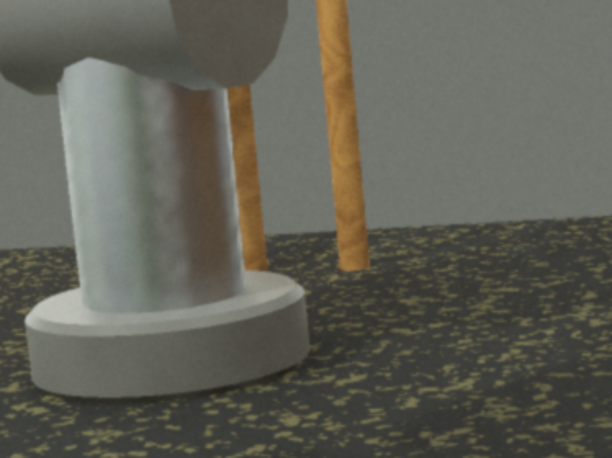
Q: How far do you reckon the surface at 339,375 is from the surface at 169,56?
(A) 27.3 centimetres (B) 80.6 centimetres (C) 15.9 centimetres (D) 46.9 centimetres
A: C
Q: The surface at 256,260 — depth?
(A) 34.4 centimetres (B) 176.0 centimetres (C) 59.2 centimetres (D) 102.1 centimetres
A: D
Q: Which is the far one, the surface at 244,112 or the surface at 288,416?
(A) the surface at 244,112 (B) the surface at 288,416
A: A
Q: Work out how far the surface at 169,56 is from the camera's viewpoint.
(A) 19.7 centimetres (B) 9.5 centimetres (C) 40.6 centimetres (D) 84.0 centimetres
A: D
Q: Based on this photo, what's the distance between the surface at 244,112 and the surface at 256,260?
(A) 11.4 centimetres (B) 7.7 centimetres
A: B
